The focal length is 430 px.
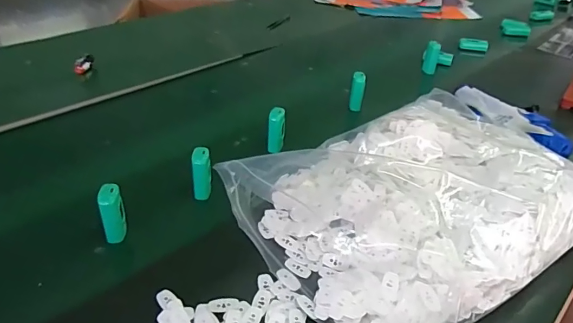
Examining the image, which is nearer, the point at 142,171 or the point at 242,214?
the point at 242,214

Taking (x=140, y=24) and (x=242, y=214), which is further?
(x=140, y=24)

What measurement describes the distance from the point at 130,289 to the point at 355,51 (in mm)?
766

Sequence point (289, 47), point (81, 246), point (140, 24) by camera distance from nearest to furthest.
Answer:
point (81, 246)
point (289, 47)
point (140, 24)

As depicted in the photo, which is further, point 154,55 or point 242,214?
point 154,55

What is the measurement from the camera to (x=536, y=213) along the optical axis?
1.621ft

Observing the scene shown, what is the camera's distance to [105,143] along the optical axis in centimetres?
69.6

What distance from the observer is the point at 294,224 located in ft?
1.755

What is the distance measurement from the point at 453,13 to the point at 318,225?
108.1 centimetres

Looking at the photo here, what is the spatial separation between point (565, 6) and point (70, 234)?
169.0 cm

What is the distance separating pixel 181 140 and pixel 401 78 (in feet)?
1.674

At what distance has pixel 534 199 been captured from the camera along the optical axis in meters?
0.506

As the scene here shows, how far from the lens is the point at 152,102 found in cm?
83.2

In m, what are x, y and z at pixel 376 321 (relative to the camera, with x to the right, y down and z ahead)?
(0.089, 0.159, 0.430)

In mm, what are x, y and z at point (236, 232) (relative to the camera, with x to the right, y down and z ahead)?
(-59, 84, 519)

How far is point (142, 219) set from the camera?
1.850 feet

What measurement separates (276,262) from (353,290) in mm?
94

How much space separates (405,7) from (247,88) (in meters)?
0.760

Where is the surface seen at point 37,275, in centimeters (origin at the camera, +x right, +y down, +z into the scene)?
(-27.3, 12.4, 47.5)

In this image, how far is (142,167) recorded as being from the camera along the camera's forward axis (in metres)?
0.659

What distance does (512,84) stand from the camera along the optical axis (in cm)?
124.2

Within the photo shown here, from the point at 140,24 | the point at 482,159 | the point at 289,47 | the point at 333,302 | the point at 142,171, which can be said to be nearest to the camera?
the point at 333,302

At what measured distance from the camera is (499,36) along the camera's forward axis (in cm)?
124.2
